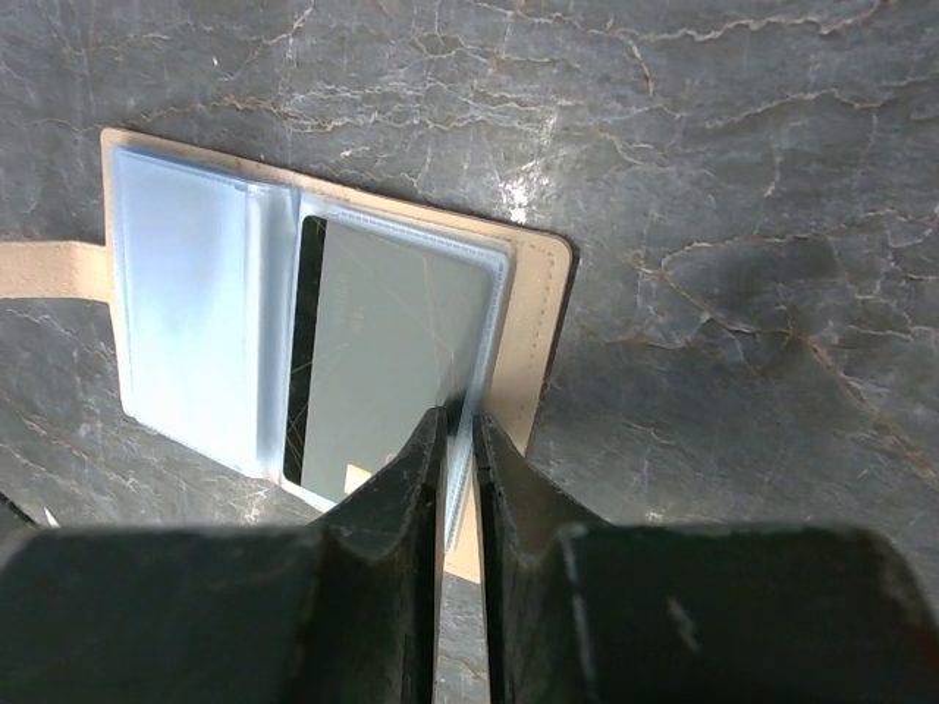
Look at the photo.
<question>In a straight line, how far is the grey card at (389, 339) from the fingertips? Answer in a sentence.</question>
<answer>From the fingertips, the distance to the grey card at (389, 339) comes to 30 millimetres.</answer>
